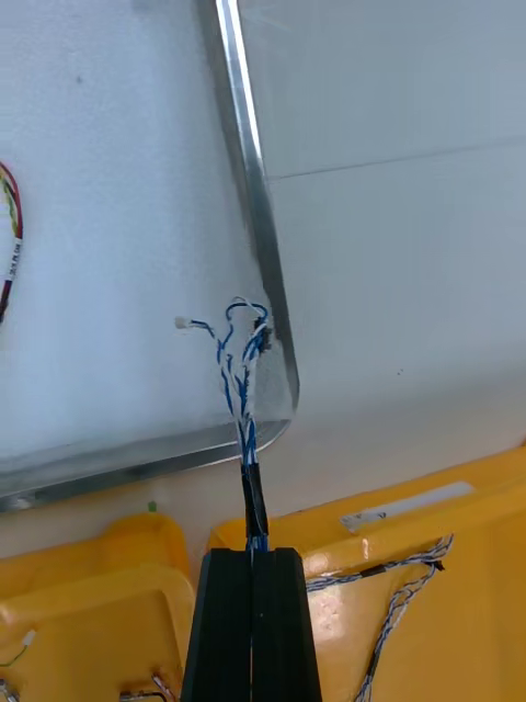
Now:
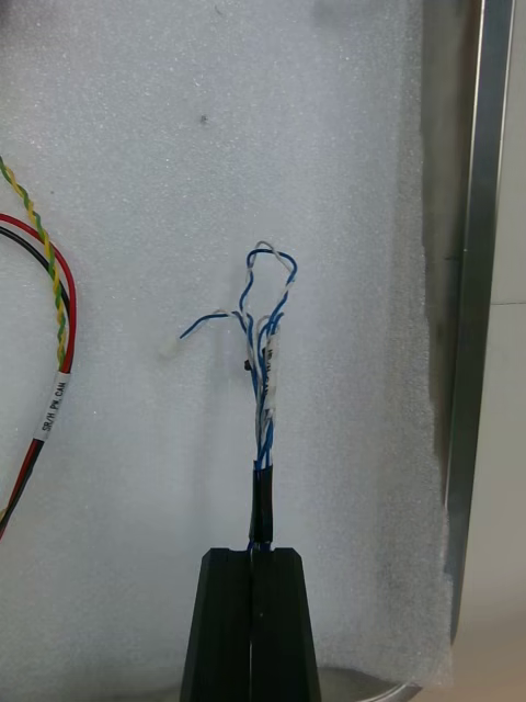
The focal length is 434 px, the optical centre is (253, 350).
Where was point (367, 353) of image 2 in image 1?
[209, 213]
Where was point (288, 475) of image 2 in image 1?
[171, 299]
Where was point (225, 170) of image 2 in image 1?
[96, 107]
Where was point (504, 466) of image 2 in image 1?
[331, 290]
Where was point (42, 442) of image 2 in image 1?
[10, 282]
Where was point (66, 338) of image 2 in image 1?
[16, 215]
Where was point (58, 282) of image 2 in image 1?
[7, 183]
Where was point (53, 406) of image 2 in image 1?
[14, 259]
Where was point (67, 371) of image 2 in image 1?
[20, 237]
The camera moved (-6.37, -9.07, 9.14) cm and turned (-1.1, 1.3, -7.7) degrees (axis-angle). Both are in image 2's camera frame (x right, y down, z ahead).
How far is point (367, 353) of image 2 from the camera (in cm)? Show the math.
Match in image 1: (209, 213)
Lens distortion: small
With the camera's turn undone = (209, 213) rotated by (1.1, -1.3, 7.7) degrees = (218, 198)
Shift in y = 198 - 353 = -155 px
Pixels from centre = 198 - 350 = -152 px
Depth = (focal length * move down - pixels from centre * move ahead) / shift = (434 * (-9.07) - (-152) * 9.14) / (-155) = (-3936.38 - (-1389.28)) / (-155) = -2547.1 / (-155) = 16.4 cm
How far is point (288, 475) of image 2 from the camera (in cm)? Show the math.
Match in image 1: (171, 299)
Lens distortion: small
With the camera's turn undone = (171, 299) rotated by (1.1, -1.3, 7.7) degrees = (169, 279)
Shift in y = 279 - 475 = -196 px
Pixels from centre = 279 - 350 = -71 px
Depth = (focal length * move down - pixels from centre * move ahead) / shift = (434 * (-9.07) - (-71) * 9.14) / (-196) = (-3936.38 - (-648.94)) / (-196) = -3287.44 / (-196) = 16.8 cm
